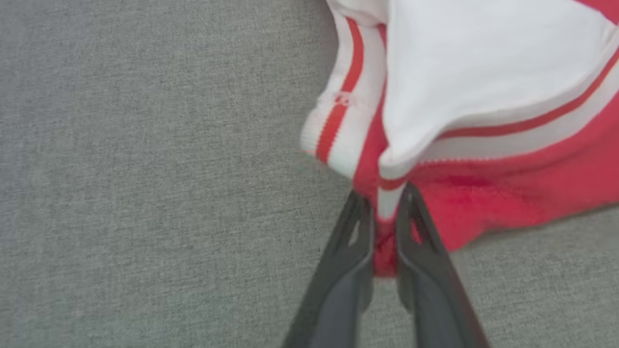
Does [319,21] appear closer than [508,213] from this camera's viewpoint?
No

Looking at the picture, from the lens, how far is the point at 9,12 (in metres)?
0.215

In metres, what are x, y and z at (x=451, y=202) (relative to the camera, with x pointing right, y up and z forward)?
(0.051, -0.010, 0.134)

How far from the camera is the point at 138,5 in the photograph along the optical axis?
0.671 feet

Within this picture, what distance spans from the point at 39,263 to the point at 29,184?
1.36 inches

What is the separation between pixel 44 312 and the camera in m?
0.152

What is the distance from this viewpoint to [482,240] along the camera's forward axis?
14.2 cm

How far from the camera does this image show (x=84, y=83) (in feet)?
0.622

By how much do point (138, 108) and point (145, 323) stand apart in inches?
3.53

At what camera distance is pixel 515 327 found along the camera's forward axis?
129 mm

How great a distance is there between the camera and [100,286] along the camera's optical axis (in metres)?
0.153

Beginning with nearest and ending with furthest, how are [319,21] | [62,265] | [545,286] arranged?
1. [545,286]
2. [62,265]
3. [319,21]

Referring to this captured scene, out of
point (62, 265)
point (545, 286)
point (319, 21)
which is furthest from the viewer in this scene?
point (319, 21)

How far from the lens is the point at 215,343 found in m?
0.141

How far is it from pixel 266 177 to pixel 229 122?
31 millimetres

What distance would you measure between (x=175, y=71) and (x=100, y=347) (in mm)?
115

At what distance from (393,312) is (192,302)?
0.237 ft

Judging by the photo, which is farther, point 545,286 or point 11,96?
point 11,96

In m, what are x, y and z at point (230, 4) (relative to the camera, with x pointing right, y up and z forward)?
(-0.039, 0.085, 0.198)

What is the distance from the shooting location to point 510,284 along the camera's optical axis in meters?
0.134

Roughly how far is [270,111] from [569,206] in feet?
0.423

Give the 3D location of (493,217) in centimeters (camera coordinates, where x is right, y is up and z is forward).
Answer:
(6.9, -1.6, 13.6)
